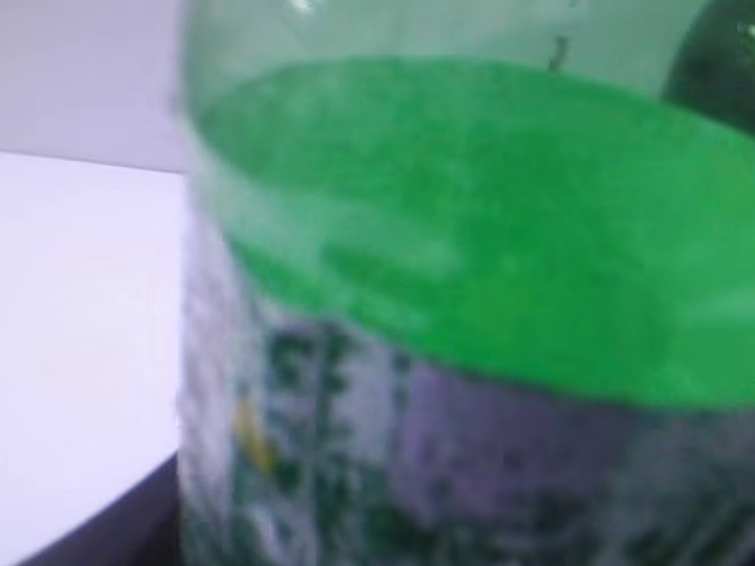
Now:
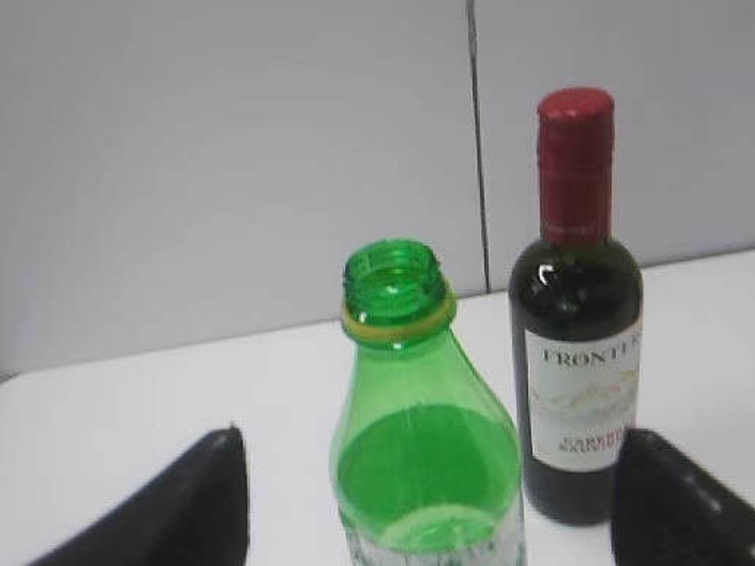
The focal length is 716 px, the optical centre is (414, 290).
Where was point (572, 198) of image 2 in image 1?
out of view
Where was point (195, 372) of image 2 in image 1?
[50, 188]
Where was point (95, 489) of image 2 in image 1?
out of view
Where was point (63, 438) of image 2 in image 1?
out of view
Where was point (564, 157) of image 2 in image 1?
out of view
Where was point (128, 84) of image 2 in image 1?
out of view
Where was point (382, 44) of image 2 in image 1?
out of view
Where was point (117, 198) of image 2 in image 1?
out of view
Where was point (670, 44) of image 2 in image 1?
out of view
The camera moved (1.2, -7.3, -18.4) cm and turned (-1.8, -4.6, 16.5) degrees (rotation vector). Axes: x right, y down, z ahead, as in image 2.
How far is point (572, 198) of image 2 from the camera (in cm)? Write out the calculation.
In image 1: out of view, so can't triangulate
Depth by eye ≈ 29.1 cm
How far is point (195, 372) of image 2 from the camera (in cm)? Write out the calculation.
In image 1: (50, 188)
Lens distortion: small
With the camera's turn undone = (50, 188) rotated by (1.8, 4.6, -16.5) degrees = (102, 266)
Shift in y = 266 - 372 = -106 px
Pixels from centre = 266 - 290 = -24 px
Depth = (focal length * move down - pixels from centre * move ahead) / shift = (716 * (-7.3) - (-24) * (-18.4)) / (-106) = (-5226.8 - 441.6) / (-106) = -5668.4 / (-106) = 53.5 cm
